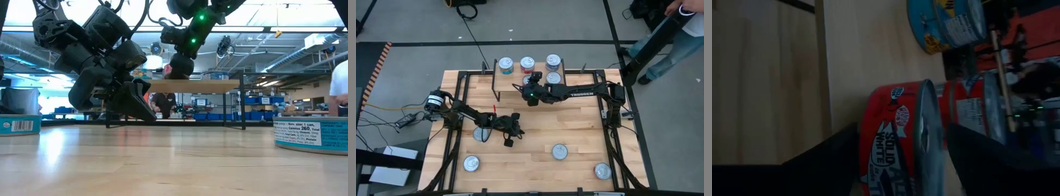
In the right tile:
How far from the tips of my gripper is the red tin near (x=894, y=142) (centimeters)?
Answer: About 2.6 centimeters straight-line.
